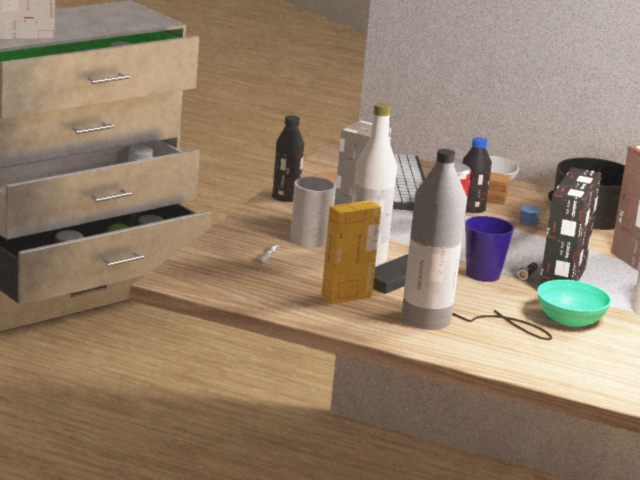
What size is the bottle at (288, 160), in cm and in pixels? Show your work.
Actual size ≈ 17.7 cm
Edges: (285, 201), (292, 116)
Apparent size = √((292 − 285)² + (201 − 116)²) = 85 px
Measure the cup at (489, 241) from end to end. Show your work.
Actual size ≈ 12.6 cm
Edges: (489, 216), (489, 281)
Apparent size = 281 − 216 = 65 px
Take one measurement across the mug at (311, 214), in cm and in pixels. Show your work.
Actual size ≈ 13.6 cm
Edges: (309, 246), (315, 177)
Apparent size = √((315 − 309)² + (246 − 177)²) = 69 px
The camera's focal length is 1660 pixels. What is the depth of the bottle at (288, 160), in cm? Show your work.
Depth = focal length × actual size / apparent size = 1660 × 17.7 / 85 = 345.7 cm
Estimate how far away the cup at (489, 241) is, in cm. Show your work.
Depth = focal length × actual size / apparent size = 1660 × 12.6 / 65 = 321.8 cm
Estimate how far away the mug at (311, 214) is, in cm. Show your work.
Depth = focal length × actual size / apparent size = 1660 × 13.6 / 69 = 327.2 cm
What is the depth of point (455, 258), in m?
2.832
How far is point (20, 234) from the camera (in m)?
4.279
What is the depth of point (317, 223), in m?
3.142
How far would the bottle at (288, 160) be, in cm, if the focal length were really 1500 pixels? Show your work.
Depth = focal length × actual size / apparent size = 1500 × 17.7 / 85 = 312.4 cm
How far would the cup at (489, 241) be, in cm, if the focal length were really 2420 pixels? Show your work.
Depth = focal length × actual size / apparent size = 2420 × 12.6 / 65 = 469.1 cm
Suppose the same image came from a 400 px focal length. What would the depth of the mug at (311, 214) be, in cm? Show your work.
Depth = focal length × actual size / apparent size = 400 × 13.6 / 69 = 78.8 cm
